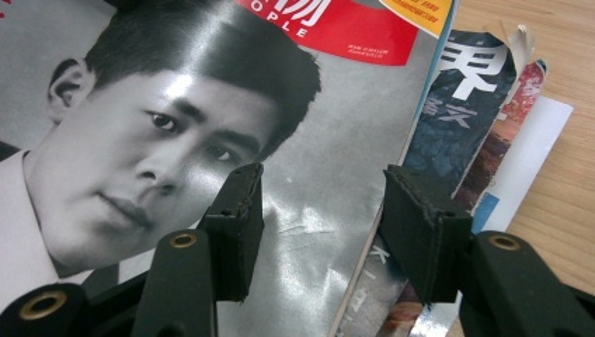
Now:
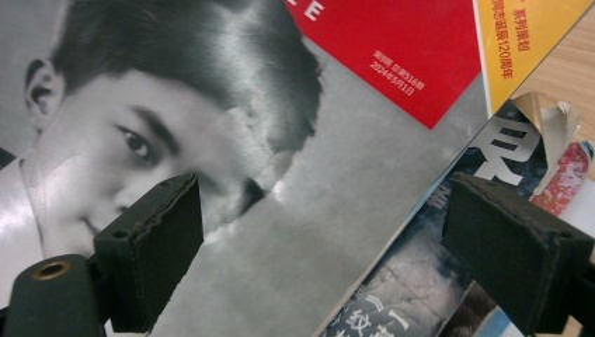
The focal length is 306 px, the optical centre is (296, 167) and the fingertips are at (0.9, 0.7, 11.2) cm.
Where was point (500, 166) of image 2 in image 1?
[477, 80]
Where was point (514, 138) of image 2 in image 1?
[485, 59]
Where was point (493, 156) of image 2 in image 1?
[470, 74]
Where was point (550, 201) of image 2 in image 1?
[518, 107]
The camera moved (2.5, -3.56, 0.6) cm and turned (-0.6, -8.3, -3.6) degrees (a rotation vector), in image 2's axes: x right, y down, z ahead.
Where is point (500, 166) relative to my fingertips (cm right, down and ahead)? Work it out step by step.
Same point in image 1: (477, 80)
Lens distortion: small
Corrected for the turn = (477, 80) rotated by (0.6, 8.3, 3.6) degrees = (550, 81)
Parallax in y = 81 - 166 = -85 px
Pixels from centre = 81 - 167 = -86 px
Depth = (focal length * move down - pixels from centre * move ahead) / parallax = (306 * (-3.56) - (-86) * 0.6) / (-85) = (-1089.36 - (-51.6)) / (-85) = -1037.76 / (-85) = 12.2 cm
Right of the camera = (x - centre x) * depth / focal length = (500 - 296) * 12.2 / 306 = 8.1 cm
Down from the camera = (y - centre y) * depth / focal length = (166 - 167) * 12.2 / 306 = 0.0 cm
Offset = (right, down, depth) - fingertips = (8.1, 0.0, 12.2) - (0.9, 0.7, 11.2) = (7.2, -0.7, 1.0) cm
Would the fingertips close on that exact spot? no
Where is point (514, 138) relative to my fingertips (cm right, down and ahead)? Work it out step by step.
Same point in image 1: (485, 59)
Lens distortion: small
Corrected for the turn = (485, 59) rotated by (0.6, 8.3, 3.6) degrees = (561, 58)
Parallax in y = 58 - 138 = -80 px
Pixels from centre = 58 - 167 = -109 px
Depth = (focal length * move down - pixels from centre * move ahead) / parallax = (306 * (-3.56) - (-109) * 0.6) / (-80) = (-1089.36 - (-65.4)) / (-80) = -1023.96 / (-80) = 12.8 cm
Right of the camera = (x - centre x) * depth / focal length = (514 - 296) * 12.8 / 306 = 9.1 cm
Down from the camera = (y - centre y) * depth / focal length = (138 - 167) * 12.8 / 306 = -1.2 cm
Offset = (right, down, depth) - fingertips = (9.1, -1.2, 12.8) - (0.9, 0.7, 11.2) = (8.2, -1.9, 1.6) cm
Would the fingertips close on that exact spot? no
